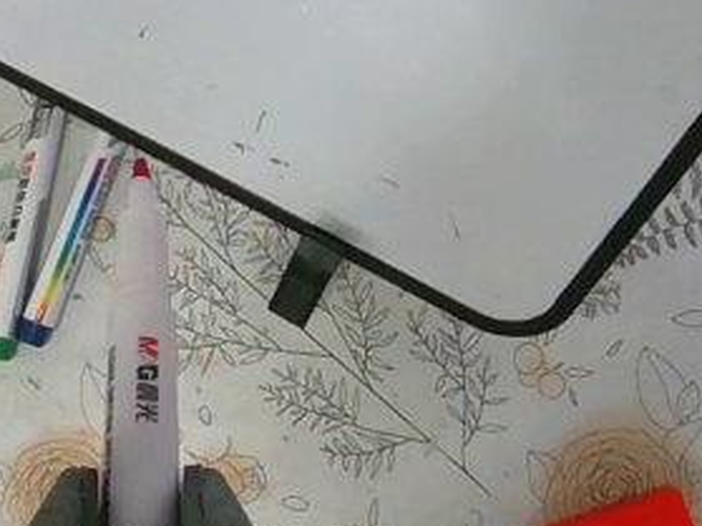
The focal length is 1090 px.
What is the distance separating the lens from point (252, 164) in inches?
12.63

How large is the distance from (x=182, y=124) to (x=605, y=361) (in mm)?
147

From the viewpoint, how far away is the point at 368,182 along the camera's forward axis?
1.005 ft

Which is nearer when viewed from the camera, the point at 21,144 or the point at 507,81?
the point at 507,81

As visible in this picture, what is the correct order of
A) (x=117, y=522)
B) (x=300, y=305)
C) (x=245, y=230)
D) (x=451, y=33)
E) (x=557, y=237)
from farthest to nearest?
(x=245, y=230) → (x=300, y=305) → (x=557, y=237) → (x=451, y=33) → (x=117, y=522)

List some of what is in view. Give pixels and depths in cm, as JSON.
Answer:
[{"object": "white marker", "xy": [139, 343], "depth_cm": 14.9}]

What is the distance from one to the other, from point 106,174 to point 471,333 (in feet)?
0.41

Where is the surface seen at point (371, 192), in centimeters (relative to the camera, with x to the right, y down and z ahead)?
(0.4, -1.9, 30.8)

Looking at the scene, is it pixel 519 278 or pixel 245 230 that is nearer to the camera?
pixel 519 278

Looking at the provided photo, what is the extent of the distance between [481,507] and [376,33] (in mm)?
150

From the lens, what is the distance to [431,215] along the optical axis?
304 mm

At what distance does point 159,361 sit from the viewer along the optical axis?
147 mm

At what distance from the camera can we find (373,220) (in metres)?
0.31

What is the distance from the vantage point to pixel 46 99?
336 millimetres

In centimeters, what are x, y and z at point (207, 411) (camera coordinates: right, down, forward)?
(-4.6, 4.7, 34.5)

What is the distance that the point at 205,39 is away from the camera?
11.85 inches

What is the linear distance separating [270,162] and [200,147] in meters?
0.02

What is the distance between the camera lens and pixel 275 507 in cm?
34.2
